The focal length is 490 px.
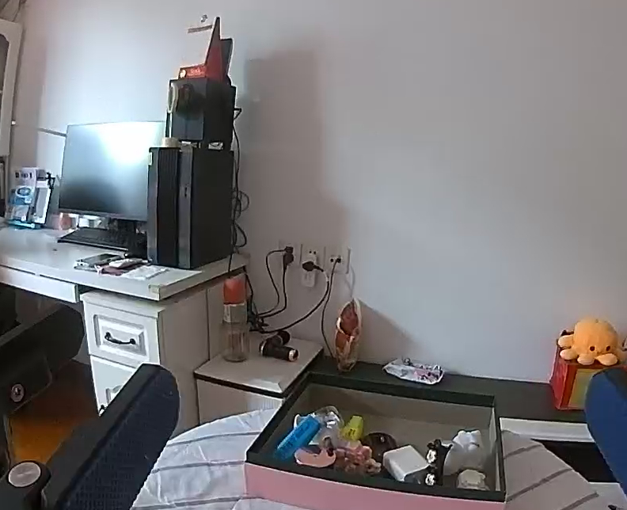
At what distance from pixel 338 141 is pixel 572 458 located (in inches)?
48.04

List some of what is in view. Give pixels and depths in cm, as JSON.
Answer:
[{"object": "monitor", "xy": [112, 169], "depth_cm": 171.8}, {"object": "orange plush octopus", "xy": [594, 341], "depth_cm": 122.1}]

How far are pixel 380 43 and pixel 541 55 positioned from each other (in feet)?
1.75

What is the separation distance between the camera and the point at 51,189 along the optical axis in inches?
79.04

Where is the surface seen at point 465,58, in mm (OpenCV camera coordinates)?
(476, -628, 1420)

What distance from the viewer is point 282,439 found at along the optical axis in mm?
577

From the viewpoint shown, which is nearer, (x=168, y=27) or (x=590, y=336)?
(x=590, y=336)

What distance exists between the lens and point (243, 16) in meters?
1.64

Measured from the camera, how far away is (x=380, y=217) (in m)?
1.57

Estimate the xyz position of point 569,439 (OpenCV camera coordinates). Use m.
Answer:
(0.666, 0.506, 1.109)

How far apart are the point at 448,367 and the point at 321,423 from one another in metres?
1.11

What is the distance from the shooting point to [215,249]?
157.5 centimetres

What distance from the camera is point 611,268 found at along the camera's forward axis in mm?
1355

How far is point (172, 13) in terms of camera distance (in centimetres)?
173.8

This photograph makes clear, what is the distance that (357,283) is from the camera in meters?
1.63

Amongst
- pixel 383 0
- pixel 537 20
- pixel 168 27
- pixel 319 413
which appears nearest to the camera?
pixel 319 413

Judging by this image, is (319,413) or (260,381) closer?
(319,413)

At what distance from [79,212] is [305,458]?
1646mm
